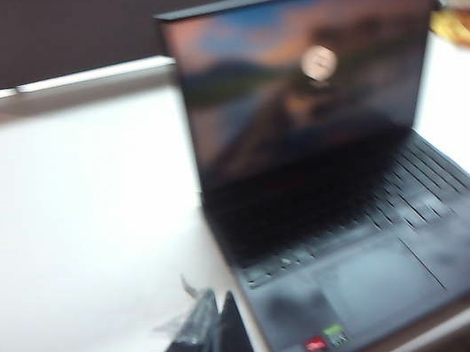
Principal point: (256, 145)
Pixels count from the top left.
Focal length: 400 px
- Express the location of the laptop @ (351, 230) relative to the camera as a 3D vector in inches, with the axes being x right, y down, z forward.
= (4.6, 4.1, 19.3)
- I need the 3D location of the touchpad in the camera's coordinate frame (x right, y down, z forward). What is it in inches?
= (4.8, 6.0, 17.0)
